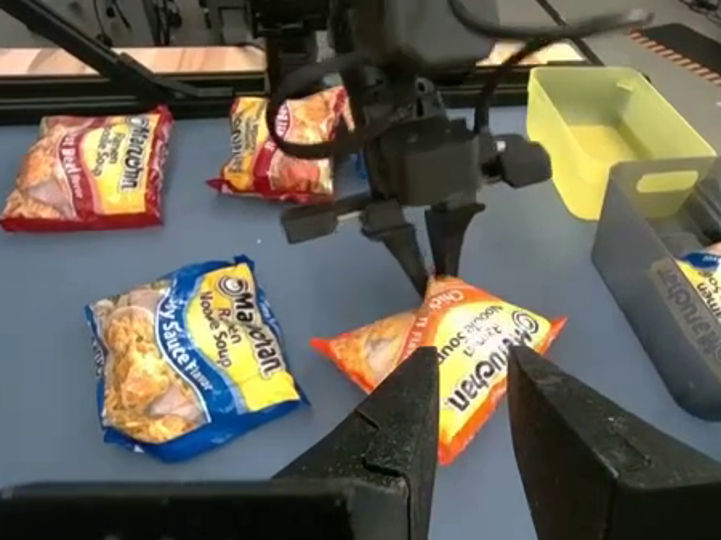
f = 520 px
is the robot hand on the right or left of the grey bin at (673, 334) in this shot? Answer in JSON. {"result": "left"}
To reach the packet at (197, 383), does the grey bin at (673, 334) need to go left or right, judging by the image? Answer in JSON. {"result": "left"}
